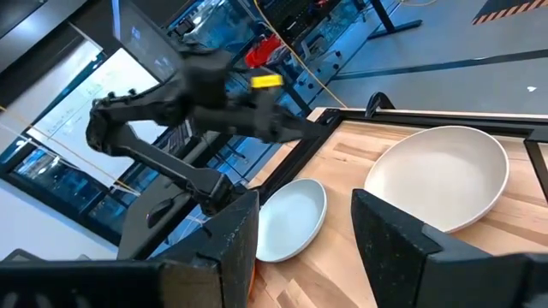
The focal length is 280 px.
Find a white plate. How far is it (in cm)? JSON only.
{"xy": [438, 175], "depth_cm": 42.4}
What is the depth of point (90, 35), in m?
2.77
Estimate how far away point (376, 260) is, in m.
0.08
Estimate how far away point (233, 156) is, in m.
3.52
